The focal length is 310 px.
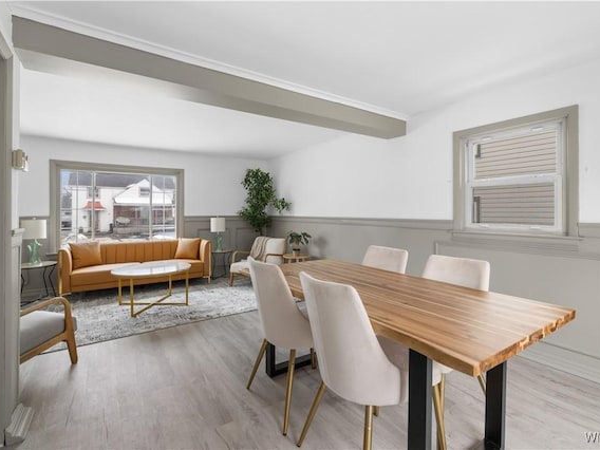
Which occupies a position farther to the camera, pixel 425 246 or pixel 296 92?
pixel 425 246

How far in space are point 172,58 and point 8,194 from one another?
4.28ft

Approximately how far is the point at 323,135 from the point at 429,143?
1717 mm

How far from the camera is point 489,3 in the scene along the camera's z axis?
5.50 feet

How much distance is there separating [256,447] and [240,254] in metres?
4.78

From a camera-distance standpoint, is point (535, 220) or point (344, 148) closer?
point (535, 220)

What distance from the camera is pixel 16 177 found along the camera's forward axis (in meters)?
1.86

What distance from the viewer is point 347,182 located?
464 centimetres

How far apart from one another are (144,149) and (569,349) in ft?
20.6

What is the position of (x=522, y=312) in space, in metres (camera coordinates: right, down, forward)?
(1.02, 0.40, 1.40)

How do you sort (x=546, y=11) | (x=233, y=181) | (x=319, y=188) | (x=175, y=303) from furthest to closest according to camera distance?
1. (x=233, y=181)
2. (x=319, y=188)
3. (x=175, y=303)
4. (x=546, y=11)

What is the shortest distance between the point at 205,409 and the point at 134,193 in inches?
190

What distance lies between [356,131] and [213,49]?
1.75 meters

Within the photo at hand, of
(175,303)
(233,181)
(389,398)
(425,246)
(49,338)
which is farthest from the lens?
(233,181)

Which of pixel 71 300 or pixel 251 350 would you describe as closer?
pixel 251 350

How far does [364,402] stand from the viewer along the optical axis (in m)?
1.29

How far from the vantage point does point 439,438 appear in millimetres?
1505

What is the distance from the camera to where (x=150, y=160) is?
5702mm

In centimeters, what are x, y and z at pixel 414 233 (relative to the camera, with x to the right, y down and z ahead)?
(133, 10, 356)

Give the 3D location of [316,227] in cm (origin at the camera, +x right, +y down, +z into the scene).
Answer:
(28, 4, 526)

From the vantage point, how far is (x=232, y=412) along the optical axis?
6.25ft

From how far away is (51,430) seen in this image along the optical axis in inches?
70.3

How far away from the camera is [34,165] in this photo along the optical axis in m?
4.80
